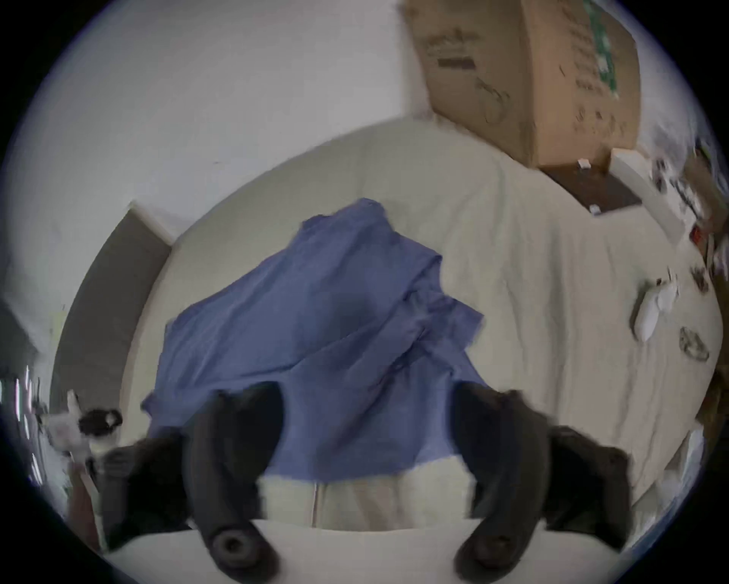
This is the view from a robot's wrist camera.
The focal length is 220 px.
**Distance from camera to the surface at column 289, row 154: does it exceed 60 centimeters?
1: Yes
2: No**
1

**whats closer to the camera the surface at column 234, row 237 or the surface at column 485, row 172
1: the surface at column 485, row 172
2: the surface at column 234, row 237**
1

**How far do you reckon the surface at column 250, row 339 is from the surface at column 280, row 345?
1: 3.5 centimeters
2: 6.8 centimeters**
2

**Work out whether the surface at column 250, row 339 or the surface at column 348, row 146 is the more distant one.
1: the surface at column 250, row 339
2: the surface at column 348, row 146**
2

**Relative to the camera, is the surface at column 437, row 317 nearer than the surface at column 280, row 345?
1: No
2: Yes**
2

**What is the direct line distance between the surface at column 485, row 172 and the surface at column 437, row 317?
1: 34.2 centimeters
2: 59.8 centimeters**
1

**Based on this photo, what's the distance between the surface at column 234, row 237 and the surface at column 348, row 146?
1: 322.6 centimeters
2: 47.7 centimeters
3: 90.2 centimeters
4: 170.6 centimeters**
2

